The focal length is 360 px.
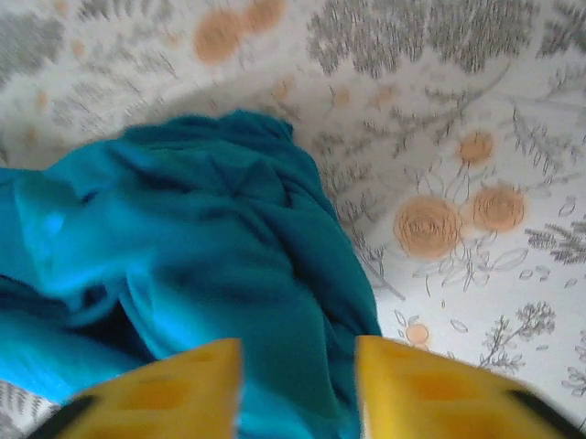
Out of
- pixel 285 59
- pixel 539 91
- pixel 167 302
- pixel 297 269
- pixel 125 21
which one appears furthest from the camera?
pixel 125 21

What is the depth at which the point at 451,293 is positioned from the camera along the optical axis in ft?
0.693

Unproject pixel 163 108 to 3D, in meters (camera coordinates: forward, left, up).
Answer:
(0.296, 0.110, 0.092)

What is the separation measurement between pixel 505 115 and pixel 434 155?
4.6 cm

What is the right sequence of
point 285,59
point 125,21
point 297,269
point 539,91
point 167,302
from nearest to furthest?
point 167,302, point 297,269, point 539,91, point 285,59, point 125,21

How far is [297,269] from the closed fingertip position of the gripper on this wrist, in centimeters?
9.0

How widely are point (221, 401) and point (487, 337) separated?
0.183 meters

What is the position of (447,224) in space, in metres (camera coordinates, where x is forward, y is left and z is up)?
(0.216, -0.092, -0.003)

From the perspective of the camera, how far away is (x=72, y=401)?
62 mm

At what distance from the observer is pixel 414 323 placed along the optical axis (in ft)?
0.709

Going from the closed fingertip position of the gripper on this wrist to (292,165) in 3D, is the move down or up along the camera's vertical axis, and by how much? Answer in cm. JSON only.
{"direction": "up", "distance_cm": 7.0}

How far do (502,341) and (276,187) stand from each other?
6.08 inches

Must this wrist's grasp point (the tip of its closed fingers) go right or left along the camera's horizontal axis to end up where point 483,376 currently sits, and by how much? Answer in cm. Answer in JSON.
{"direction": "right", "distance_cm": 3.5}

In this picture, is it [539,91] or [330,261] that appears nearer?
[330,261]

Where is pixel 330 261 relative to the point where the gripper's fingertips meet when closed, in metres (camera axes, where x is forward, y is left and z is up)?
(0.091, -0.017, 0.014)

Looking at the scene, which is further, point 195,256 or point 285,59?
point 285,59

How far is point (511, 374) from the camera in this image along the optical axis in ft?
0.646

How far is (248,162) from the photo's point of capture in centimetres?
20.2

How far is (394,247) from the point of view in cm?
22.5

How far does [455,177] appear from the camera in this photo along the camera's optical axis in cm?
21.7

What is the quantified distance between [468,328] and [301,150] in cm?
14.9

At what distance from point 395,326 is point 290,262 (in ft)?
0.285

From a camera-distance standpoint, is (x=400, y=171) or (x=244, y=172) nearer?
(x=244, y=172)

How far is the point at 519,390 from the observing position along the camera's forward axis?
6.3cm

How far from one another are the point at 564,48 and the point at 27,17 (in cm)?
47.4

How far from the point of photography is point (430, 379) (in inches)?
2.79

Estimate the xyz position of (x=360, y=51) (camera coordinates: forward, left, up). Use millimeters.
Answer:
(245, -45, 116)
